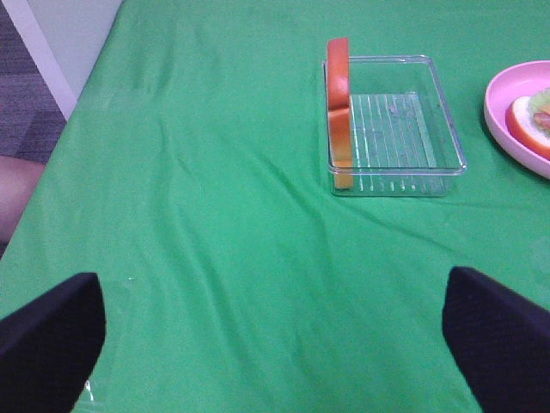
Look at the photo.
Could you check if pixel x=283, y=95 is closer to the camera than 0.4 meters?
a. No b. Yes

a.

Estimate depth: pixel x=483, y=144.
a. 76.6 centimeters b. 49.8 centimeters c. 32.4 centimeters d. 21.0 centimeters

b.

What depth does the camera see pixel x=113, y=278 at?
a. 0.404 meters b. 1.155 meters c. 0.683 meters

a.

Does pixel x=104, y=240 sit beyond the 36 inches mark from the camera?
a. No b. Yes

a.

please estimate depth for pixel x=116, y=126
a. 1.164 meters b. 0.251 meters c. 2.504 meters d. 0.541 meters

d.

